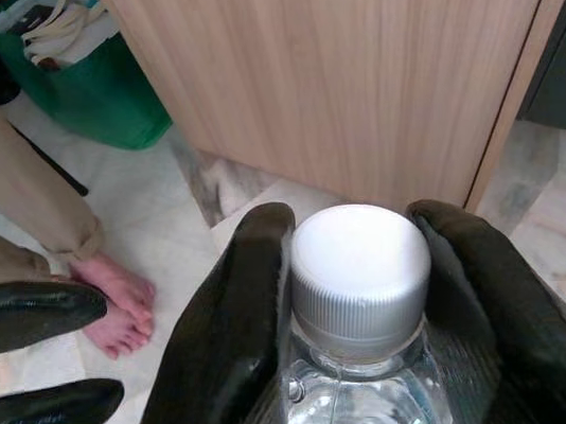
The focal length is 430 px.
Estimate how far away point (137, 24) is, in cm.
59.7
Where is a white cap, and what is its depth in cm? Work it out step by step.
Pixel: (360, 257)
Opposite edges: (360, 205), (360, 359)
Size in the image = 359 - 205 = 154 px
Real size: about 3.1 cm
Distance = focal length * real size / size in the image = 430 * 3.1 / 154 = 8.7 cm
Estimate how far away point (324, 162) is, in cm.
69.1
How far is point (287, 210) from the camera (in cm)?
8.6
